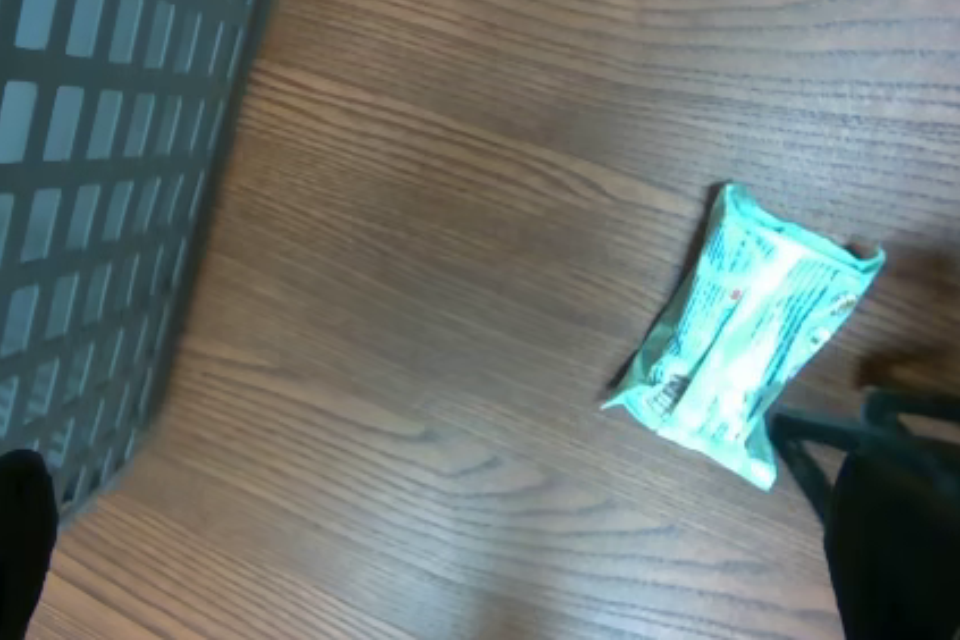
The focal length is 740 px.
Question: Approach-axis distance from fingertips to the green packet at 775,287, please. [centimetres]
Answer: About 22.4 cm.

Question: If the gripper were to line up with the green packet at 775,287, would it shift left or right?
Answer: It's right for the green packet at 775,287.

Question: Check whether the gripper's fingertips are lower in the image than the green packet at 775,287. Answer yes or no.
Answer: Yes.

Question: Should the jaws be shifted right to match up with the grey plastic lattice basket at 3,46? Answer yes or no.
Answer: No.

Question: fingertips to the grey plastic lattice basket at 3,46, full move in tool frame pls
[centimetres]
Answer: Move the gripper 12.0 cm to the left, 2.8 cm up and 14.0 cm forward.

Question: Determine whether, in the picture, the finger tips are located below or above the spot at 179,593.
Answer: In the picture, the finger tips are above the spot at 179,593.

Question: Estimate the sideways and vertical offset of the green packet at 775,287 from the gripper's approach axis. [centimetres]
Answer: To center the green packet at 775,287 on the tool axis, the gripper moves 16.1 cm to the right and 9.9 cm down.

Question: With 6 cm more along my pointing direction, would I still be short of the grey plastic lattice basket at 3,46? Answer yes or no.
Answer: Yes.

